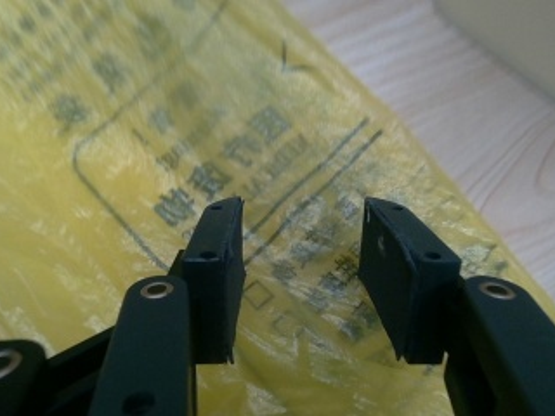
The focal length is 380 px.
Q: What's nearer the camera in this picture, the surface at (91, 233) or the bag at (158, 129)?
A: the surface at (91, 233)
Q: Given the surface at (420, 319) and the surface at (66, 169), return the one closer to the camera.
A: the surface at (420, 319)
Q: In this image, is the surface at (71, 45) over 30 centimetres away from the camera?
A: no
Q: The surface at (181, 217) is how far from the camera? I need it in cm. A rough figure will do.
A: 11 centimetres
